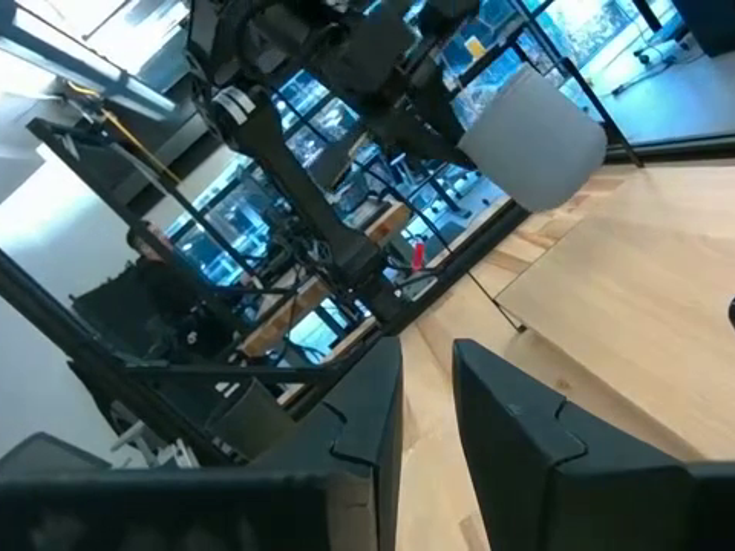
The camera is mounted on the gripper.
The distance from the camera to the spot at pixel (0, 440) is 339cm.
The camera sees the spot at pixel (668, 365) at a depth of 27cm.
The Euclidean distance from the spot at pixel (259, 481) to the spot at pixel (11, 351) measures 418cm.
